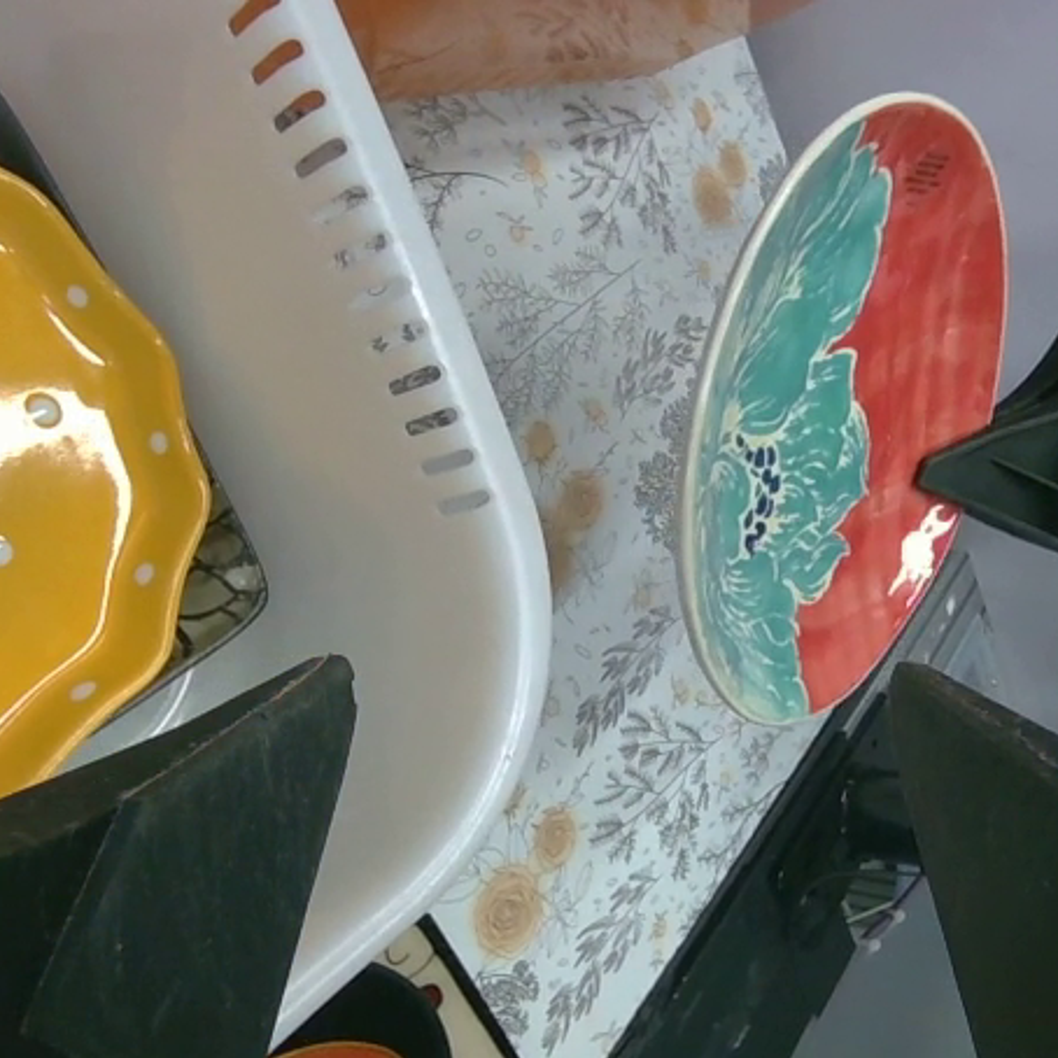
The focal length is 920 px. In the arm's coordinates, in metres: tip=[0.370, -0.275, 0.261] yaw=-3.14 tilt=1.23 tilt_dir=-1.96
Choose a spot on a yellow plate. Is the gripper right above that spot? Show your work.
Yellow plate: at (52, 478)
Going straight down, the gripper lands at: (151, 700)
Offset right in the picture ≈ -0.035 m
Offset up in the picture ≈ 0.063 m
Picture right, in the arm's axes = (cos(yaw), sin(yaw)) = (cos(-3.14), sin(-3.14)) = (-1.000, -0.002)
Picture up, in the arm's axes = (-sin(yaw), cos(yaw)) = (0.002, -1.000)
Move = offset right × picture right + offset up × picture up = -0.035 × (-1.000, -0.002) + 0.063 × (0.002, -1.000) = (0.035, -0.063) m
Target = tip + move = (0.370, -0.275) + (0.035, -0.063) = (0.405, -0.338) m
Distance to move = √(0.035² + (-0.063)²) = 0.072 m
Lined up (within 0.02 m)? 0.072 ≥ 0.02, so no
